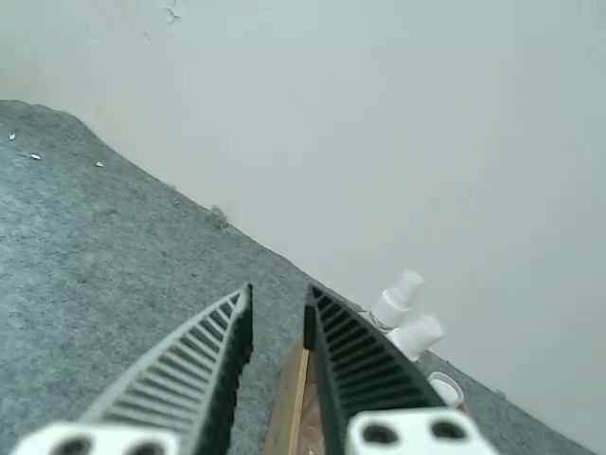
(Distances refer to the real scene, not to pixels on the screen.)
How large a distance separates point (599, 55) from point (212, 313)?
43.4 cm

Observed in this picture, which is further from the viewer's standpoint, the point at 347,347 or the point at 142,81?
the point at 142,81

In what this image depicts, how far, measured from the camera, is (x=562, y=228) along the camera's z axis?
448mm

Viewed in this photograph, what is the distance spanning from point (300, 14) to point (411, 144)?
0.183 metres

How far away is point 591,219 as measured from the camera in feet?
1.424

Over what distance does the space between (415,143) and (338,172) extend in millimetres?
95

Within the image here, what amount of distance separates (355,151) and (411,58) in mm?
114

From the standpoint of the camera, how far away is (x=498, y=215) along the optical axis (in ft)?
1.537

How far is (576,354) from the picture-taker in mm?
488

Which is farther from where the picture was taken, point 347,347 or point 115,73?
point 115,73

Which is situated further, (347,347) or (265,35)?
(265,35)

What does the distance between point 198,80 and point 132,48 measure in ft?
0.300

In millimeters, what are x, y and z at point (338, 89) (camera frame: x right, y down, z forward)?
(48, -150, 476)

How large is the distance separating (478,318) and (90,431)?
1.695ft

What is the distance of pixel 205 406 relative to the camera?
8.5cm

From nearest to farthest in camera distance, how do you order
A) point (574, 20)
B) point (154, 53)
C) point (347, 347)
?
point (347, 347) < point (574, 20) < point (154, 53)

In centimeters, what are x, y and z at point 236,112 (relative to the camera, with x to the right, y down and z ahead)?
(-7.2, -13.8, 52.7)

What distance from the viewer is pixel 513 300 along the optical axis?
0.494 m

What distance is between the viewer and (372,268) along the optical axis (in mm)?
544

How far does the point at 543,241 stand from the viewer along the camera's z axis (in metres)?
0.459

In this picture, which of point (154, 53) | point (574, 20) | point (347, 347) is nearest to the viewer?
point (347, 347)

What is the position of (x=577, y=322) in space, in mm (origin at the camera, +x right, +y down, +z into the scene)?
(311, 107, 475)

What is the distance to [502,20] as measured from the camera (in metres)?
0.401
